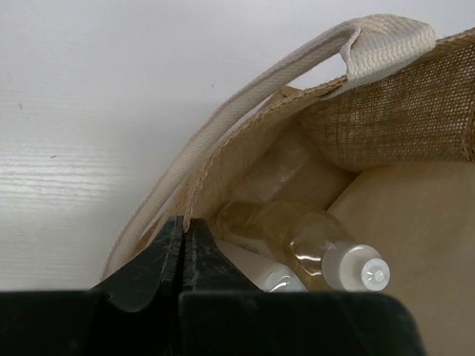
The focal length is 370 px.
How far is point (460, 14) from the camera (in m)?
0.450
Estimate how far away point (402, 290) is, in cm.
27.2
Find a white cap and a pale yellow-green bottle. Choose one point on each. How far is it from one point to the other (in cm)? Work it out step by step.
White cap: pixel (352, 266), depth ≈ 20.6 cm
Pale yellow-green bottle: pixel (292, 233), depth ≈ 23.4 cm
Difference across the image ≈ 3.1 cm
Depth difference = 23.4 - 20.6 = 2.8 cm
Total distance = √(difference across the image² + depth difference²) = √(3.1² + 2.8²) = 4.2 cm
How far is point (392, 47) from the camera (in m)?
0.137
